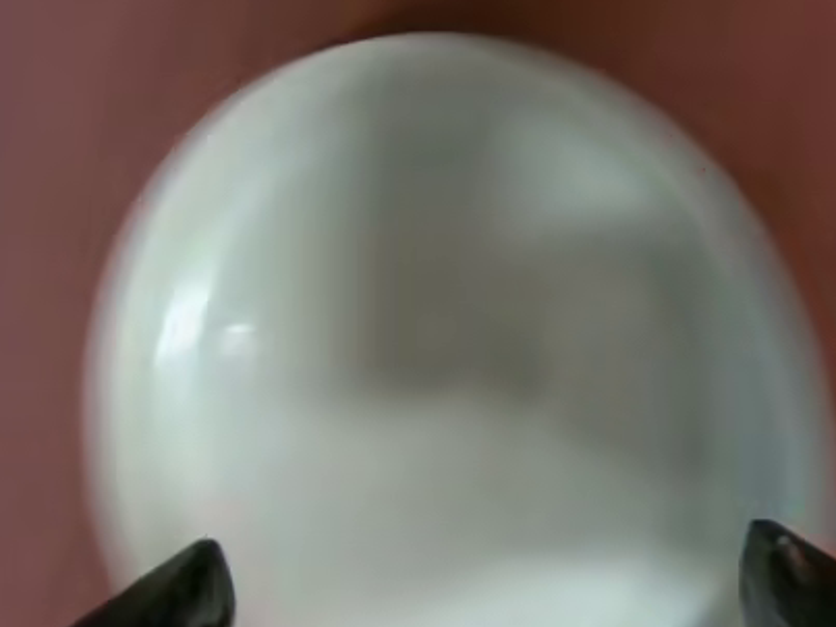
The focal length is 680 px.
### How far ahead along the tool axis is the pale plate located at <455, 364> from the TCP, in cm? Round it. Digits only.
8

